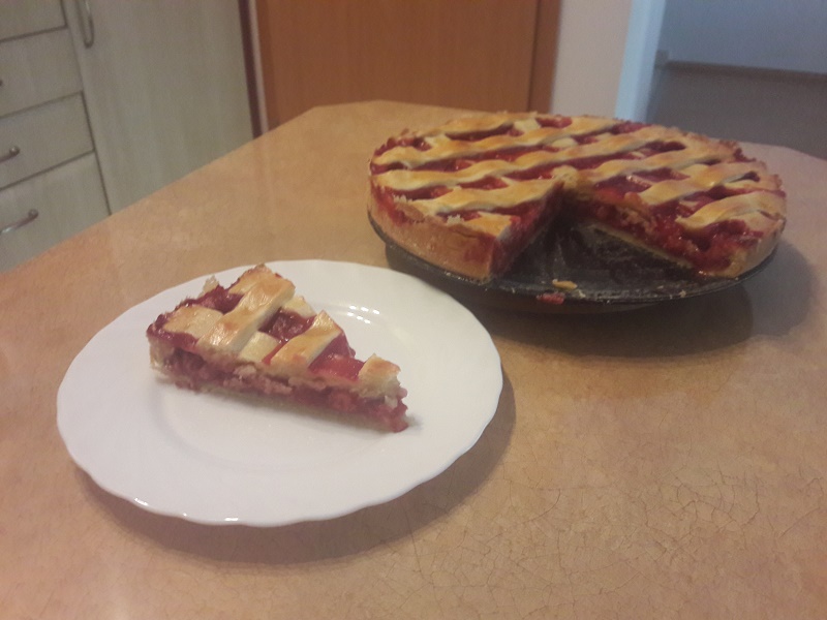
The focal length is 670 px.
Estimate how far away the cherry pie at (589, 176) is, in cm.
44.3
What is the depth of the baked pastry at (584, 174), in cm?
44.3
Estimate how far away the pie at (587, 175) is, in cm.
44.3
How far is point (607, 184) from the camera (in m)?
0.427
